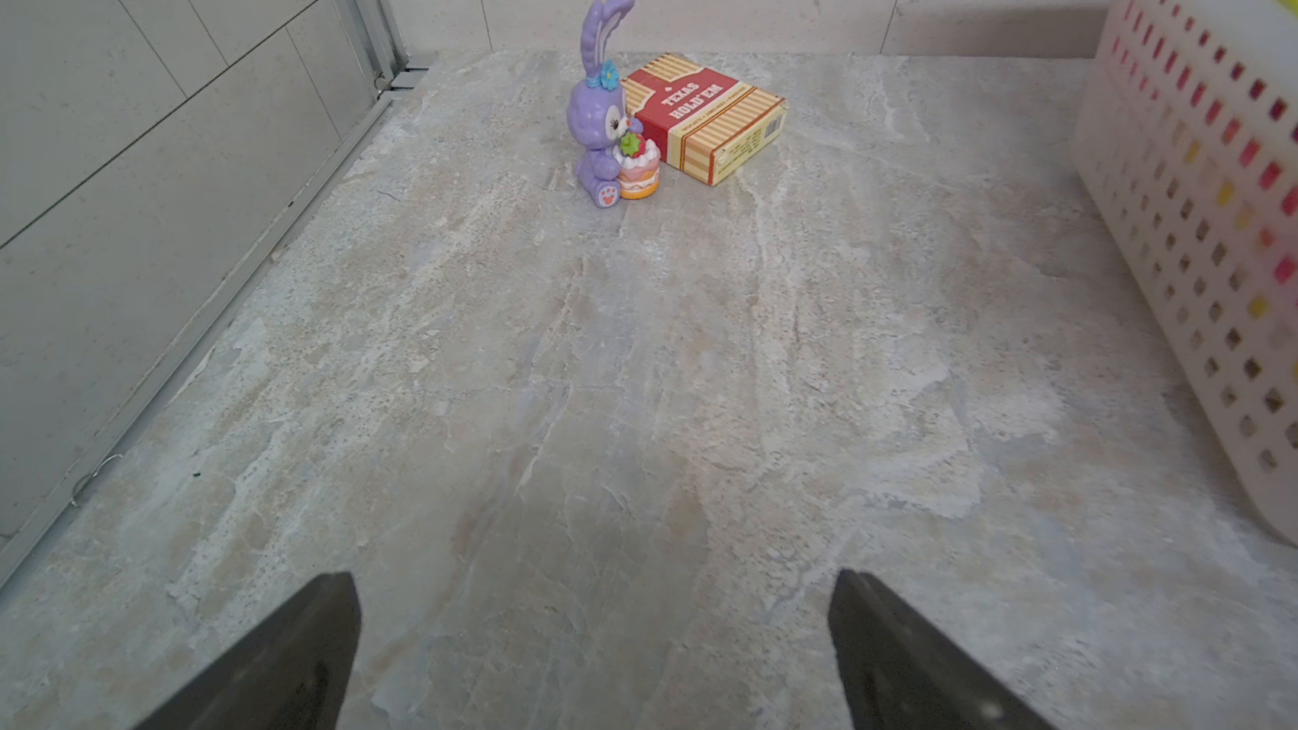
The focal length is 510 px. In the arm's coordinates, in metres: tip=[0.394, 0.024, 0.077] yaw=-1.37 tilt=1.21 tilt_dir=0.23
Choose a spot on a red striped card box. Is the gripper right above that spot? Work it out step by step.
Red striped card box: at (710, 116)
Spot straight below the gripper: (622, 658)
Gap right in the image: about 0.058 m
Gap up in the image: about 0.229 m
Image right, in the arm's axes = (cos(yaw), sin(yaw)) = (cos(-1.37), sin(-1.37)) = (0.199, -0.980)
Image up, in the arm's axes = (-sin(yaw), cos(yaw)) = (0.980, 0.199)
Move = gap right * image right + gap up * image up = 0.058 * (0.199, -0.980) + 0.229 * (0.980, 0.199) = (0.236, -0.011) m
Target = tip + move = (0.394, 0.024) + (0.236, -0.011) = (0.630, 0.013) m
Length of the move = sqrt(0.236^2 + (-0.011)^2) = 0.236 m
Lined up (within 0.02 m)? 0.236 >= 0.02, so no
